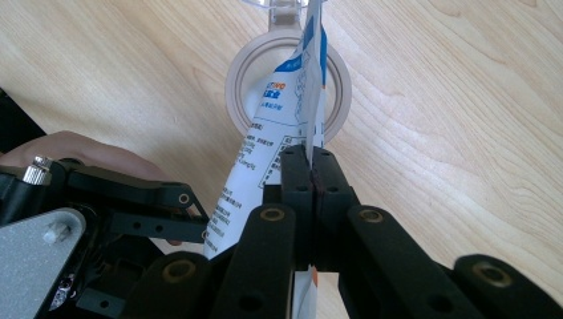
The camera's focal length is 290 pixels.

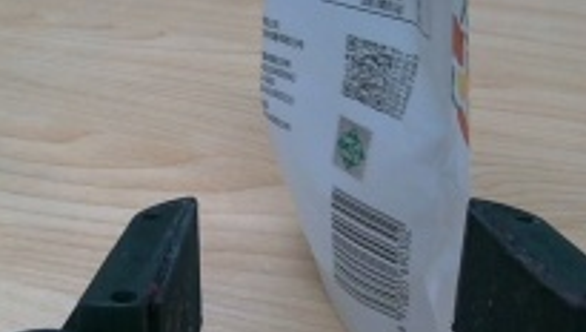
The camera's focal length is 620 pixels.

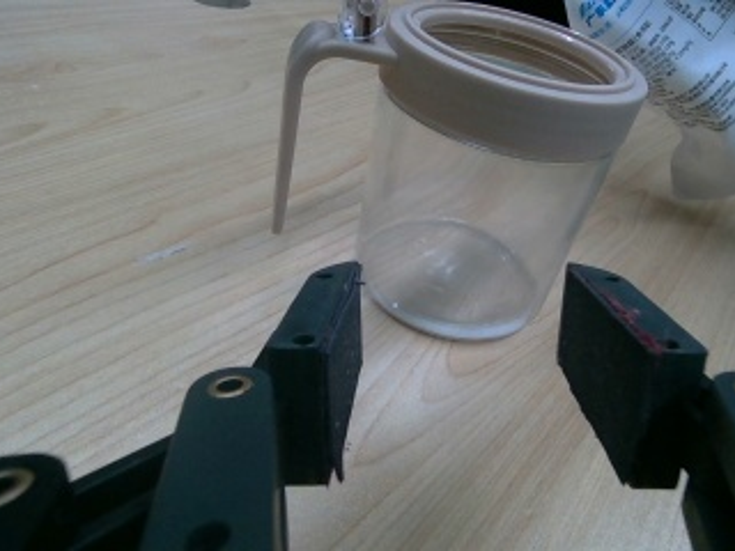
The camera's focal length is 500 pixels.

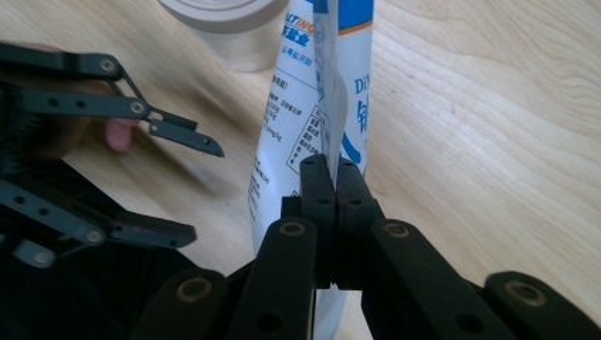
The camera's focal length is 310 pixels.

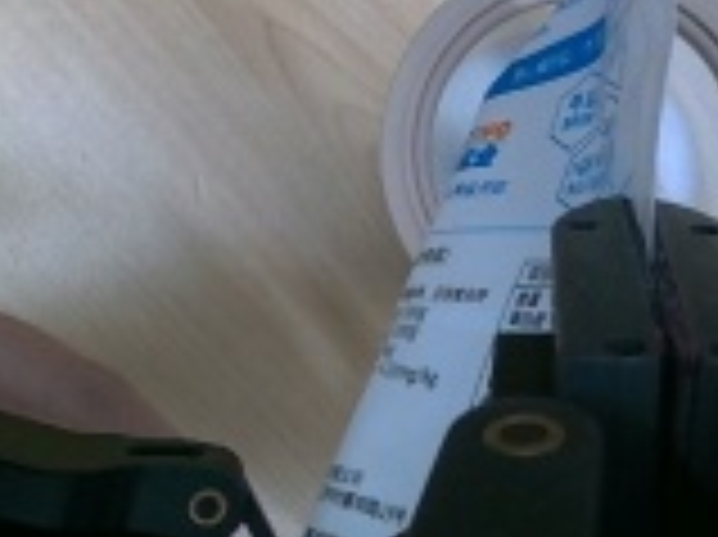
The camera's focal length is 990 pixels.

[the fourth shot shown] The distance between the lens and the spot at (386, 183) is 23.3 cm.
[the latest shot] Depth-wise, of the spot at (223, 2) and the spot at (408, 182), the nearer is the spot at (408, 182).
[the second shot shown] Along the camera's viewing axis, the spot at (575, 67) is 31.3 cm out.
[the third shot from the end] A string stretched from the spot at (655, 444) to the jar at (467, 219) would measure 8.9 cm.
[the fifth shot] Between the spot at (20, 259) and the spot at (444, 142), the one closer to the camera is the spot at (444, 142).
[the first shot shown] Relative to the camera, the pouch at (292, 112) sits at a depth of 13.4 cm.
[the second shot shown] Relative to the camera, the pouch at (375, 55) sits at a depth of 14.0 cm.
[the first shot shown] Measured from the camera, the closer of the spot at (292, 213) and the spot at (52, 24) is the spot at (292, 213).
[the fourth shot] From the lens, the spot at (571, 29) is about 22.5 cm away.
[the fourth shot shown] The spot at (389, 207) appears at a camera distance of 23.4 cm.
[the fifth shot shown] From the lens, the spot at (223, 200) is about 28.8 cm away.
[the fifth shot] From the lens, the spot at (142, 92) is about 29.0 cm away.
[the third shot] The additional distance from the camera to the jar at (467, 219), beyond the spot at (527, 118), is 2.7 cm.
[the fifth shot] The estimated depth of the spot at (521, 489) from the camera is 6.7 cm.
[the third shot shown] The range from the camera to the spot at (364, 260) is 18.8 cm.
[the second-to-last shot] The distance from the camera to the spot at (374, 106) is 22.9 cm.
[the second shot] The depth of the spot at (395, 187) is 14.1 cm.
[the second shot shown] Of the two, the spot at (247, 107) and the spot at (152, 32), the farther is the spot at (152, 32).
